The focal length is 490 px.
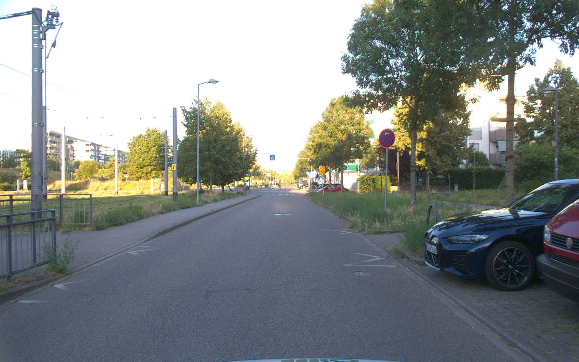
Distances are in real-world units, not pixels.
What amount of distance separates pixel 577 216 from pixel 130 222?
1464 centimetres

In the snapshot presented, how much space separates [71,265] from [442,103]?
1379 centimetres

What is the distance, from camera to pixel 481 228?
6850mm

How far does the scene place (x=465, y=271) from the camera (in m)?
6.89

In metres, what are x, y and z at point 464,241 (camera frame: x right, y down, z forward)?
(2.45, 0.87, 7.03)

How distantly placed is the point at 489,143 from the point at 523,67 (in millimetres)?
57528

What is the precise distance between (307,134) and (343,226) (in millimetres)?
38734

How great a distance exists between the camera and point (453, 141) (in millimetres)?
42607

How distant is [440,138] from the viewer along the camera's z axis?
136 ft

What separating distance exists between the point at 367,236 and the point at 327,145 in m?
29.7

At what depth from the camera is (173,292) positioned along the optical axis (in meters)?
6.84

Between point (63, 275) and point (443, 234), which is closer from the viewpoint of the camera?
point (443, 234)

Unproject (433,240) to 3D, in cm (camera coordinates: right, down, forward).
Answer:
(217, 93, 757)

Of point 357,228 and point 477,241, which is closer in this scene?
point 477,241

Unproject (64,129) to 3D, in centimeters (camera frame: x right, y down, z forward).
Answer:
(-2097, -420, 4450)

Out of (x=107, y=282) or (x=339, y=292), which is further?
(x=107, y=282)

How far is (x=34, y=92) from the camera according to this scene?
48.6ft

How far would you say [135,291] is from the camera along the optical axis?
6.95 metres

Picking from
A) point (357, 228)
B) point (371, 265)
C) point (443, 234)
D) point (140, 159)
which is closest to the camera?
point (443, 234)

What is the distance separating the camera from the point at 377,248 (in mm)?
11398

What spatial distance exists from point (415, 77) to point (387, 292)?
38.7 feet

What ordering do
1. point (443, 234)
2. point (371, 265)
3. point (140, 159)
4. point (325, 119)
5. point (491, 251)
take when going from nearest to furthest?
1. point (491, 251)
2. point (443, 234)
3. point (371, 265)
4. point (325, 119)
5. point (140, 159)

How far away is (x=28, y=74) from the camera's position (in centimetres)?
1442
